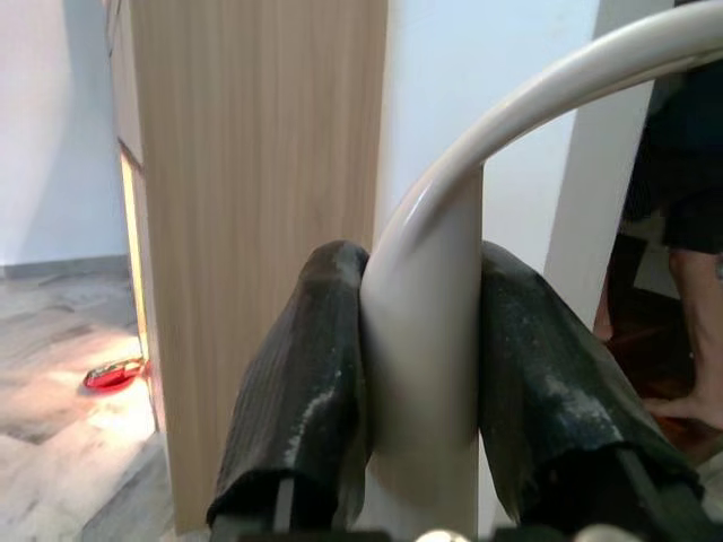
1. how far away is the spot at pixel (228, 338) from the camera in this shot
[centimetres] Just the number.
90.9
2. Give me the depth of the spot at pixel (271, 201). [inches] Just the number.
34.1
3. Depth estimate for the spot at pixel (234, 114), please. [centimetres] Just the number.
79.5
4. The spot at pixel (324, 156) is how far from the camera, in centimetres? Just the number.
88.8
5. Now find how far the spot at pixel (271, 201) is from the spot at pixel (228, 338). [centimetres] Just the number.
28.6
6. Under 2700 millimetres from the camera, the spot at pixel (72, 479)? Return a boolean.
True
